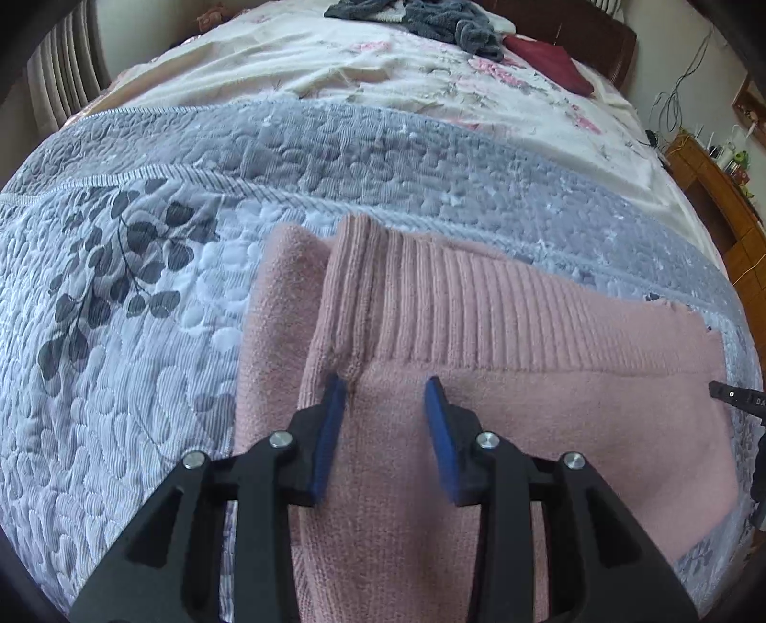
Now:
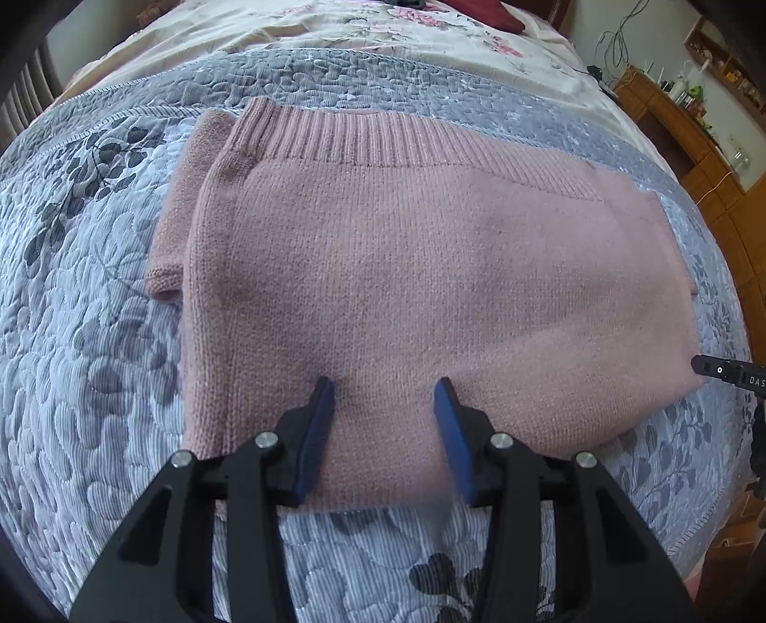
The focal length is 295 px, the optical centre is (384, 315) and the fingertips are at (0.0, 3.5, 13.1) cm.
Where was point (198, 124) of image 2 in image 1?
[273, 246]
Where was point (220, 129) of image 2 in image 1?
[308, 271]
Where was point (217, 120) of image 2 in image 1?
[303, 254]
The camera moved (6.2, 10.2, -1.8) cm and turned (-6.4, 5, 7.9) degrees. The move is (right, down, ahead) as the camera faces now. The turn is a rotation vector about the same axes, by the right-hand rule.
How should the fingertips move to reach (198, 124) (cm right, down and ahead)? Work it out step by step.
In image 1: (273, 246)
Lens distortion: too large to triangulate
Estimated depth ≈ 14.8 cm
Right of the camera ≈ -13.6 cm
Down from the camera ≈ -13.9 cm
Offset = (right, down, depth) − fingertips = (-13.6, -13.9, 14.8) − (0.0, 3.5, 13.1) = (-13.6, -17.4, 1.7) cm
Between the fingers? no
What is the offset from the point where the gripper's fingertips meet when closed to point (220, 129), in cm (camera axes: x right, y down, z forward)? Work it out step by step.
In image 1: (308, 271)
Lens distortion: too large to triangulate
Estimated depth ≈ 15.5 cm
Right of the camera ≈ -11.7 cm
Down from the camera ≈ -13.3 cm
Offset = (right, down, depth) − fingertips = (-11.7, -13.3, 15.5) − (0.0, 3.5, 13.1) = (-11.7, -16.8, 2.4) cm
Between the fingers? no
